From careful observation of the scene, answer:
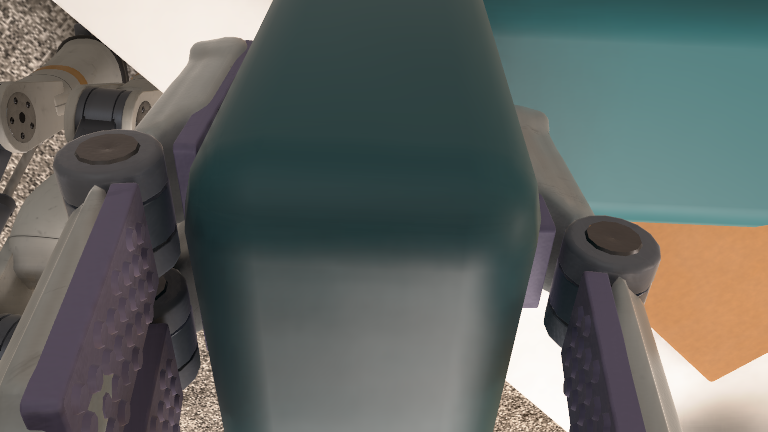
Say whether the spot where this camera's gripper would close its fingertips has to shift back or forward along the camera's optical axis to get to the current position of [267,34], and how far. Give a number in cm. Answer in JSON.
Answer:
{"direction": "back", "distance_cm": 2.0}

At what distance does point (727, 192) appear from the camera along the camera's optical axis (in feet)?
0.627

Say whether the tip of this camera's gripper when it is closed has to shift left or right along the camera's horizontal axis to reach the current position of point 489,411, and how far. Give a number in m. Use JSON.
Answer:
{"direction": "right", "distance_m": 0.019}

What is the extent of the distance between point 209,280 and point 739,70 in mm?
151

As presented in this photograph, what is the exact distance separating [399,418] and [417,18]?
7.0 cm

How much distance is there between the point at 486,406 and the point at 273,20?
3.07 inches

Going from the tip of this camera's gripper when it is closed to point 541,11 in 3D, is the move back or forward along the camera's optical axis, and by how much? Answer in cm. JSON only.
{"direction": "forward", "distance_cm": 2.9}

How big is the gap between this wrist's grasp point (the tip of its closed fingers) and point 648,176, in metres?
0.098

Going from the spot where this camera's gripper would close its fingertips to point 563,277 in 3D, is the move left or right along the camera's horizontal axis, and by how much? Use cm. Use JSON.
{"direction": "right", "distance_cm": 3.1}

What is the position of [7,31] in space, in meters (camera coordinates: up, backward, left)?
(0.343, -1.180, 0.700)

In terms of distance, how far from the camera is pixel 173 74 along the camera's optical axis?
44.7cm

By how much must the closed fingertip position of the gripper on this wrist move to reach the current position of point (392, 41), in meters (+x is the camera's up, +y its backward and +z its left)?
(0.021, 0.025, -0.004)

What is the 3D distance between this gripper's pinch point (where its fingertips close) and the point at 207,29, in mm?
340

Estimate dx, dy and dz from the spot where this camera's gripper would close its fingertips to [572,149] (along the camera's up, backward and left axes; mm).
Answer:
(11, -51, -57)

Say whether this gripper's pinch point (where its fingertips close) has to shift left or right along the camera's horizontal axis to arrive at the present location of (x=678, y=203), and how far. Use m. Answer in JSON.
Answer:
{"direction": "right", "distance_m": 0.092}

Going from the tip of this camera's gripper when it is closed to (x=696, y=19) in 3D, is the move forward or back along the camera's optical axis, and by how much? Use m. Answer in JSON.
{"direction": "forward", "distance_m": 0.029}

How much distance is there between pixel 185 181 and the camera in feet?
0.322

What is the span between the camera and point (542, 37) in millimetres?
164

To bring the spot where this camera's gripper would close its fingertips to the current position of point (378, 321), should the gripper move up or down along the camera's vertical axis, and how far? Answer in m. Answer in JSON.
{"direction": "down", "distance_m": 0.023}

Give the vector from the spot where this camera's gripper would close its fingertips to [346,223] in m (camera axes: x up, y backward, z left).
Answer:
(-0.009, 0.055, 0.002)
